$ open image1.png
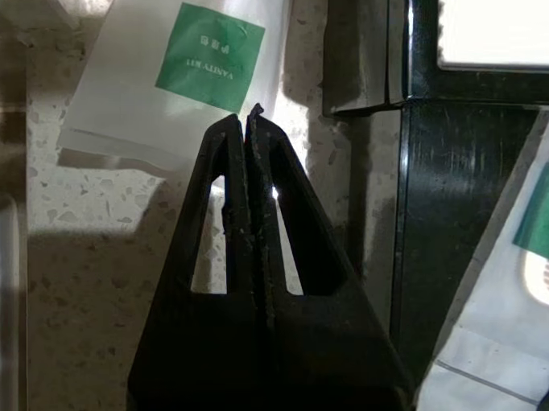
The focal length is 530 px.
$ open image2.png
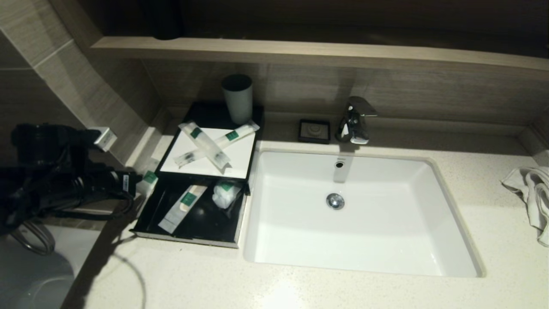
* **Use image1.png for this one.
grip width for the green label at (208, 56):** 1.1 in
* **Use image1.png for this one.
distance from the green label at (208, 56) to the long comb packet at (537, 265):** 5.0 in
